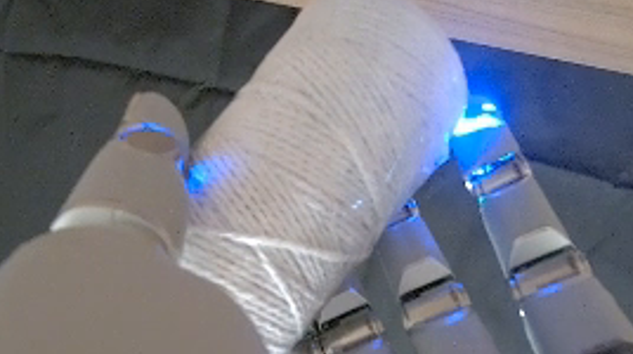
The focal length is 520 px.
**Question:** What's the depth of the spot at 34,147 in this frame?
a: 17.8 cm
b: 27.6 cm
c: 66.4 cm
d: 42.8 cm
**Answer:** c

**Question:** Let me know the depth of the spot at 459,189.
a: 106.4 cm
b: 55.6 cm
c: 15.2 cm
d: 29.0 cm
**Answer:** b

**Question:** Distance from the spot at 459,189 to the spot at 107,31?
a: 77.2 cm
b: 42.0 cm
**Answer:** b

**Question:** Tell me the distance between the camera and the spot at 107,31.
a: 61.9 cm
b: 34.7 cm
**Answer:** a

